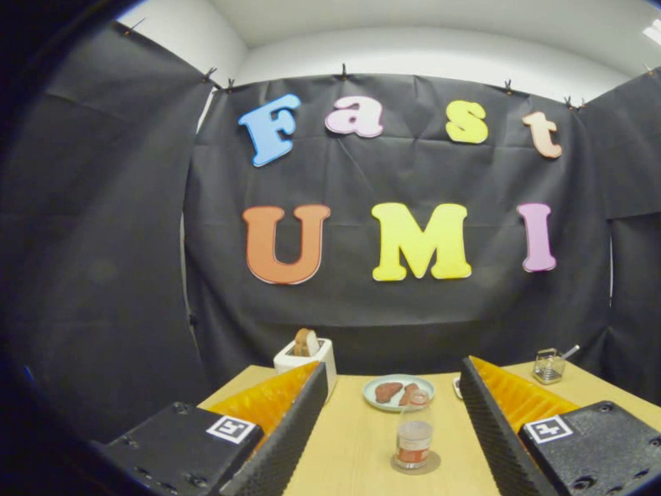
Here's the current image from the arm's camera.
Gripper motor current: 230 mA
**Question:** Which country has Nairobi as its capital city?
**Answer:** Kenya

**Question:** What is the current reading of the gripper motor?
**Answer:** The gripper motor current is 230 mA.

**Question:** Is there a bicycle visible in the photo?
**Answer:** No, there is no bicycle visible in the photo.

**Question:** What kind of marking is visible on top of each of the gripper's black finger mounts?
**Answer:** A black-and-white square tag

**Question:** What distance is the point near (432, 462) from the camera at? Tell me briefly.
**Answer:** 32.1 cm from the camera.

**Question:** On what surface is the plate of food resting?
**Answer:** A light wooden tabletop

